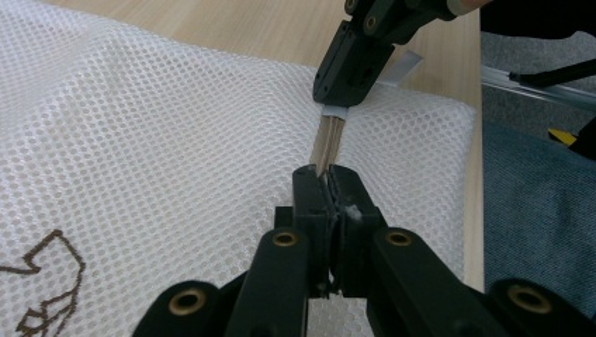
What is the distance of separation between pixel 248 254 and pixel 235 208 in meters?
0.021

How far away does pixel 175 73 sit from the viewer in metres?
0.168

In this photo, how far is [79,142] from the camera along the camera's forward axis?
0.142 m

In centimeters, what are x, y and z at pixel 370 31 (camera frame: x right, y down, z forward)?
(3.0, -5.7, 12.5)

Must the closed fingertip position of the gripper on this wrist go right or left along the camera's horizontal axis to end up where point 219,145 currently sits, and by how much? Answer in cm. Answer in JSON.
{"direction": "left", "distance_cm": 4.8}

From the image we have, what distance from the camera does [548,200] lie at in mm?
202

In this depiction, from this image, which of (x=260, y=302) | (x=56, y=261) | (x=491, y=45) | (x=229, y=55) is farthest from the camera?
(x=491, y=45)

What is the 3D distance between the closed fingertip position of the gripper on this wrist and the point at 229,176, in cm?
5.1

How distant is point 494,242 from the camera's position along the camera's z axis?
205mm

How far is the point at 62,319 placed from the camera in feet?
0.359

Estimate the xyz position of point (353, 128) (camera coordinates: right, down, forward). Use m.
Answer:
(0.029, -0.021, 0.157)

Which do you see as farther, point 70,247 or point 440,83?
point 440,83

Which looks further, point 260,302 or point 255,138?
point 255,138

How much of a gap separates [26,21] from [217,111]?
12.9 cm

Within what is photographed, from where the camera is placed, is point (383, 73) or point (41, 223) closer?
point (41, 223)

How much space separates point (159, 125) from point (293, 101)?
69mm

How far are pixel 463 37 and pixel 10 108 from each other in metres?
0.267

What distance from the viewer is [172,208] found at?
0.133 meters

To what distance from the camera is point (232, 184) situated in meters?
0.141

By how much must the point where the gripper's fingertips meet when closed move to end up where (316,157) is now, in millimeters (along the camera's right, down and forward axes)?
(0, -13, 36)

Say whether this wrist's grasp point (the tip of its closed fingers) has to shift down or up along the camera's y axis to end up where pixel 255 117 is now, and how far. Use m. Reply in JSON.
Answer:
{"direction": "up", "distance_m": 0.034}

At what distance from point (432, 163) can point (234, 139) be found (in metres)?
0.098

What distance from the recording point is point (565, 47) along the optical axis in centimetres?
131.3

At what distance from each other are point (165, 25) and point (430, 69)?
169 millimetres

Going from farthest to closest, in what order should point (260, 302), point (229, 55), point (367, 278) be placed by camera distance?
1. point (229, 55)
2. point (367, 278)
3. point (260, 302)

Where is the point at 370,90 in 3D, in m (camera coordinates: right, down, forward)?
(0.040, -0.043, 0.169)

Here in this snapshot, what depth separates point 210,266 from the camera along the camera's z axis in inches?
4.84
